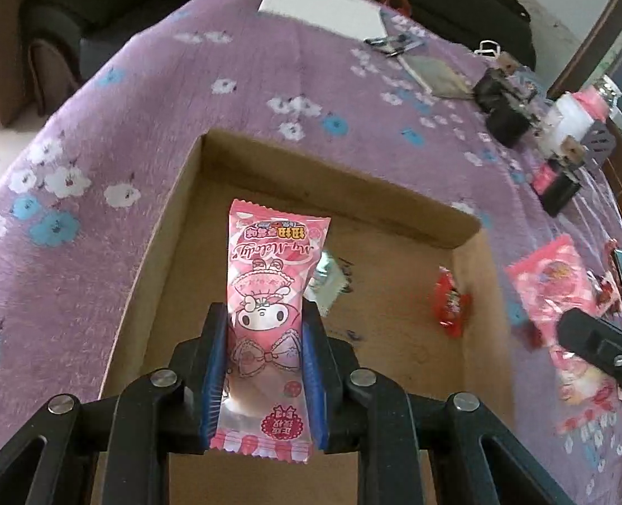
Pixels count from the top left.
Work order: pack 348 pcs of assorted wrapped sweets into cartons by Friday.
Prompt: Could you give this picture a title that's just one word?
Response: Snacktime

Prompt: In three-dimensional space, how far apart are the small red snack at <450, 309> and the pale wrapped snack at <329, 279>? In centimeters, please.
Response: Roughly 8.6 cm.

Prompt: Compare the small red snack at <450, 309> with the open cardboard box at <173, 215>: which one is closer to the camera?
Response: The open cardboard box.

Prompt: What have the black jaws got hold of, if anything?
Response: a pink wrapped snack

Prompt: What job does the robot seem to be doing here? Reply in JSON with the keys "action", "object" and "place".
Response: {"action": "moving into or out of a container", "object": "pink wrapped snack", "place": "open cardboard box"}

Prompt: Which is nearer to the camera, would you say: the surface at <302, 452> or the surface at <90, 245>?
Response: The surface at <302, 452>.

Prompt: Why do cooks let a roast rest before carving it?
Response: Resting helps the meat hold on to its juices when it's cut.

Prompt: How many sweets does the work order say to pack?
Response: The work order says to pack 348 pcs.

